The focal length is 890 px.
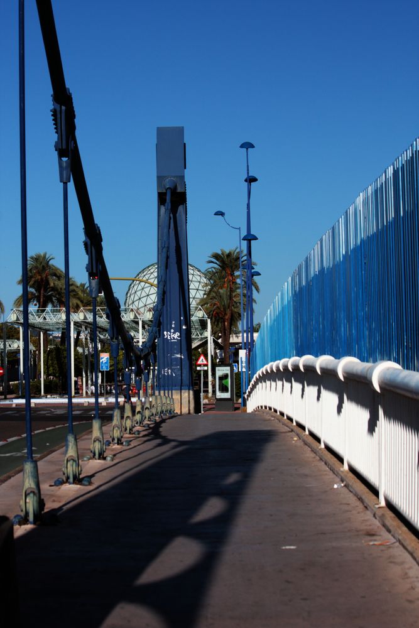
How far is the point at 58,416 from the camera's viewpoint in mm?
36375

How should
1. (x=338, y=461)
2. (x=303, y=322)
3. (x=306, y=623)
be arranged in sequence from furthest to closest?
(x=303, y=322) > (x=338, y=461) > (x=306, y=623)

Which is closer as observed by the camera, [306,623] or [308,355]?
[306,623]

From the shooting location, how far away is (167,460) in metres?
12.2

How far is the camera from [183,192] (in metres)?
38.5

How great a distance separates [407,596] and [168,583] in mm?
1402

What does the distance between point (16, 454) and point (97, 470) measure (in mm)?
7167

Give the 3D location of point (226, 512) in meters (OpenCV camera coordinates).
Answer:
(0.15, 1.72, 7.73)

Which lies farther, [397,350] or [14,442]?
[14,442]

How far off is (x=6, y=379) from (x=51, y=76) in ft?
202

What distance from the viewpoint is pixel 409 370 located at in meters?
6.67

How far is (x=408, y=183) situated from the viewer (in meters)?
6.82

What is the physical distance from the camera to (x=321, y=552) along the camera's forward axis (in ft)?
19.7

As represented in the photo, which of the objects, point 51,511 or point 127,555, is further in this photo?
point 51,511

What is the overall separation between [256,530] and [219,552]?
0.82 metres

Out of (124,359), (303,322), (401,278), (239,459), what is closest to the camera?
(401,278)

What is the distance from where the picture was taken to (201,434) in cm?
1703

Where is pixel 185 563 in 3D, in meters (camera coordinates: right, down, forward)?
(-0.16, 1.63, 5.83)

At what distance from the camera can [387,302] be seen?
790 cm

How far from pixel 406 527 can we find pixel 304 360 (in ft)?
23.4

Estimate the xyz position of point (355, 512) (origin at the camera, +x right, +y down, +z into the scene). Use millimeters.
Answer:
(1199, 1636, 7340)

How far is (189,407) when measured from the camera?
38031 millimetres

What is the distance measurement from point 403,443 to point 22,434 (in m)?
19.6
